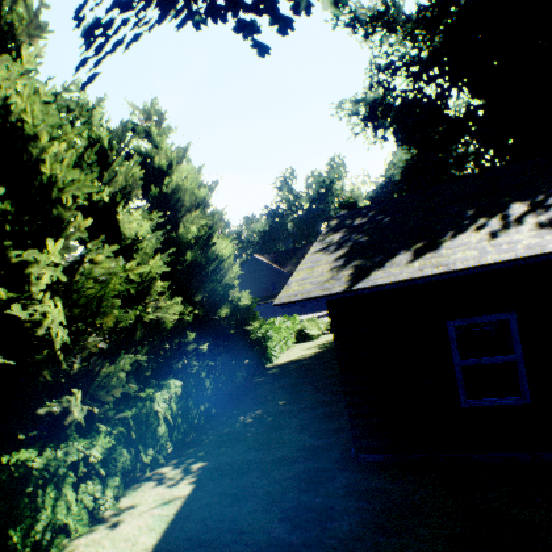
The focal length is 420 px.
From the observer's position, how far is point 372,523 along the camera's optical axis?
6.32 meters

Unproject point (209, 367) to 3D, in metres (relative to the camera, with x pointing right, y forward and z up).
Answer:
(-2.47, 15.06, -3.41)

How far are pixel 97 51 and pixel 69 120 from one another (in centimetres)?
409

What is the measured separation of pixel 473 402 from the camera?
7897 millimetres

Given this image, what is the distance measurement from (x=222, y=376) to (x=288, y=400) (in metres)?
2.66

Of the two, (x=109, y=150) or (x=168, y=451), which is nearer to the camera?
(x=168, y=451)

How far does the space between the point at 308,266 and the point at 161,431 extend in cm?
556

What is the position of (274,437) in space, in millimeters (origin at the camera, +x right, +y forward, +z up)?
(-69, 11028, -4379)

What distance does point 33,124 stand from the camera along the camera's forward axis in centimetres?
899

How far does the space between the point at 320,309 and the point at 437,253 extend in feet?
192

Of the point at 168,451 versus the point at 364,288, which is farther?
the point at 168,451

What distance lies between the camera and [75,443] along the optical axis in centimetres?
747

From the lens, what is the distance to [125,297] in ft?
47.1

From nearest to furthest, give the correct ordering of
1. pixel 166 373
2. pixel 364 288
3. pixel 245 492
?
1. pixel 364 288
2. pixel 245 492
3. pixel 166 373

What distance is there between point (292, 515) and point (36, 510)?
4253mm

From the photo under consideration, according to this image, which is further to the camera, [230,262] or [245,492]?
[230,262]

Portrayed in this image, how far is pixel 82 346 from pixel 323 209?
252 feet

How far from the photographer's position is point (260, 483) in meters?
8.28

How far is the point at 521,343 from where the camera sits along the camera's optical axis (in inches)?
300

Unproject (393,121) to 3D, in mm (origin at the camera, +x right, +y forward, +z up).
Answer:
(6945, 28156, 9201)

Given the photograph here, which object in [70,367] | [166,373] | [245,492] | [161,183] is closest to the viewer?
[245,492]

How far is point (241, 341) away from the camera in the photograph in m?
20.1

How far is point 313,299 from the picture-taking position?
757 centimetres
